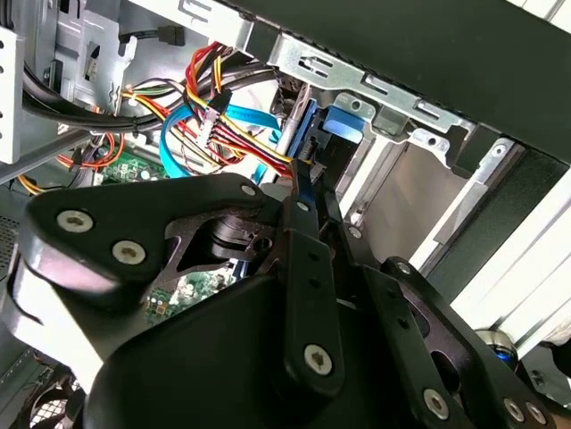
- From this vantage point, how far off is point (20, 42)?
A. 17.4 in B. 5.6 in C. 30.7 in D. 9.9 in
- B.
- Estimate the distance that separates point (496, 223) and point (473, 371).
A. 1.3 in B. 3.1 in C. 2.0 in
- B.
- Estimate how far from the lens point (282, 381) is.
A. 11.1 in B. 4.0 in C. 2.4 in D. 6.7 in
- C.
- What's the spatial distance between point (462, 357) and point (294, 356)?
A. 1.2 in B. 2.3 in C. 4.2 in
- B.
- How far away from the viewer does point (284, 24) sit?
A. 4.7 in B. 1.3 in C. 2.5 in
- A.
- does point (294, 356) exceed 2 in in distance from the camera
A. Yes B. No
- A.
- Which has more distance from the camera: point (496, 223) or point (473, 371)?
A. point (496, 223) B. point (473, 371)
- A.
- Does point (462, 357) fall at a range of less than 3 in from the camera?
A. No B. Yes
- A.
